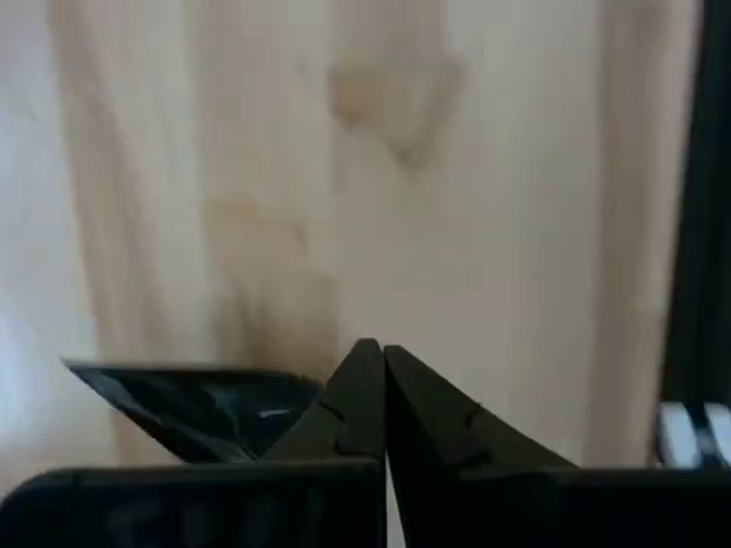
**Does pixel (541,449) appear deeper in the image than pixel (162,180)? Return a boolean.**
false

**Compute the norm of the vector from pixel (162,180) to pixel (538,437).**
They're about 15.1 cm apart.

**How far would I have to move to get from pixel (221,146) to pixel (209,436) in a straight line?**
Straight line: 9.7 cm.

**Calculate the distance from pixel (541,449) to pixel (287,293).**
The distance is about 11.3 cm.

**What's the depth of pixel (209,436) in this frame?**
Close to 16.6 cm.

